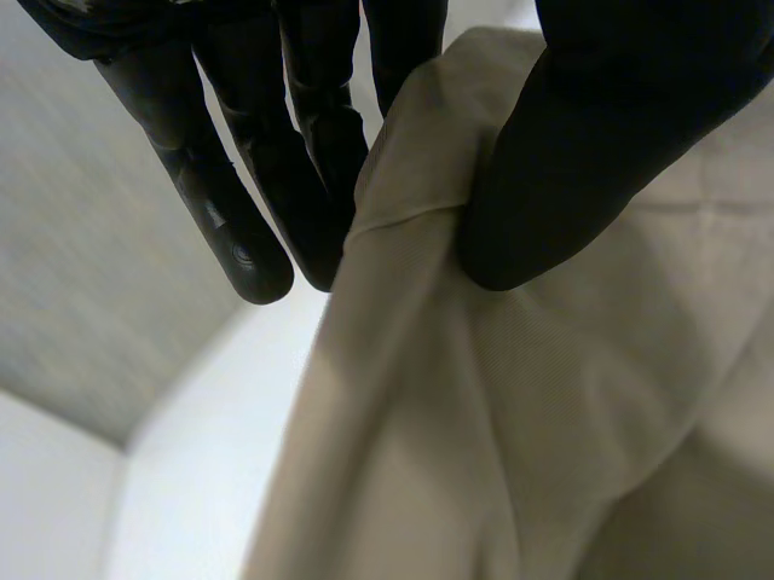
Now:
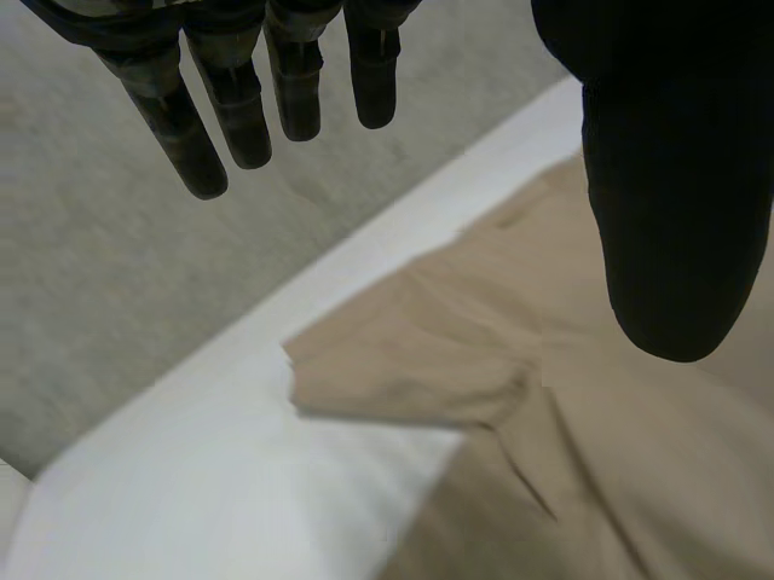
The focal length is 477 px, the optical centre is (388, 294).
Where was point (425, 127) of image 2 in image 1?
out of view
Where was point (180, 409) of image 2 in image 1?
[249, 372]
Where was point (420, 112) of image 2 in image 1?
out of view
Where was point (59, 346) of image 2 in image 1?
[115, 319]
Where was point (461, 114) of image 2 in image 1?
out of view
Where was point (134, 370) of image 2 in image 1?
[197, 332]
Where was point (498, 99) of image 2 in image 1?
out of view
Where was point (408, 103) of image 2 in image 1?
out of view
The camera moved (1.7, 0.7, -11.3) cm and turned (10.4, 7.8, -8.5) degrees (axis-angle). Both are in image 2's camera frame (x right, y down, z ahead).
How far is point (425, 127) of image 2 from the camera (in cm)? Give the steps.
In image 1: out of view, so can't triangulate
Depth ≈ 88.7 cm
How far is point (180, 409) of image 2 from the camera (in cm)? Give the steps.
In image 1: (249, 372)
Lens distortion: small
Without the rotation = (249, 372) rotated by (-10.4, -7.8, 8.5) degrees = (149, 442)
Disparity in y = 442 - 409 = 33 px
Pixels from centre = 442 - 294 = 148 px
Depth = (focal length * move down - pixels from centre * move ahead) / disparity = (477 * 0.7 - 148 * (-11.3)) / 33 = (333.9 - (-1672.4)) / 33 = 2006.3 / 33 = 60.8 cm
